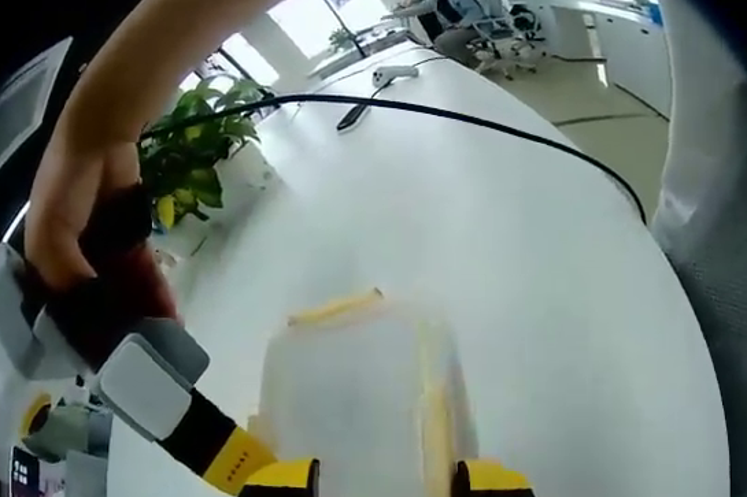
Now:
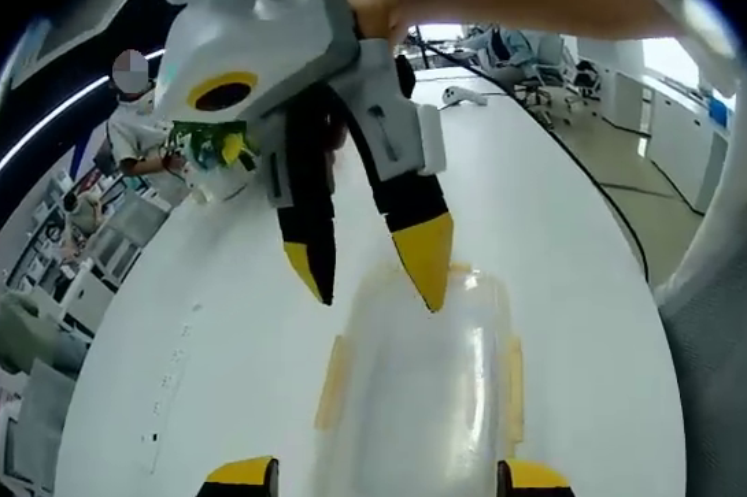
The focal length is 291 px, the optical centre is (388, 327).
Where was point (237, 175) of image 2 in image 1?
[193, 230]
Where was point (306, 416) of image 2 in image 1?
hidden
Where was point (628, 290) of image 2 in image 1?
[621, 245]
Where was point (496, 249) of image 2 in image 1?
[442, 239]
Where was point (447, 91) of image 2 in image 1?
[375, 74]
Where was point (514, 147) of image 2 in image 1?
[452, 109]
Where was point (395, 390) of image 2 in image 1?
[349, 443]
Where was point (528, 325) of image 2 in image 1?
[492, 330]
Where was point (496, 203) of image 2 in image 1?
[437, 181]
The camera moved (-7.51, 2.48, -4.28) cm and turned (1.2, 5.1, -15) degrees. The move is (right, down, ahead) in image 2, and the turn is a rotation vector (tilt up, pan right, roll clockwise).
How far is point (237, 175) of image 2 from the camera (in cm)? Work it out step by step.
Same point in image 1: (193, 230)
Lens distortion: too large to triangulate
Depth by eye ≈ 57.8 cm
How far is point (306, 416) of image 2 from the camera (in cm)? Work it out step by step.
Same point in image 1: hidden, so can't triangulate
Depth by eye ≈ 24.9 cm
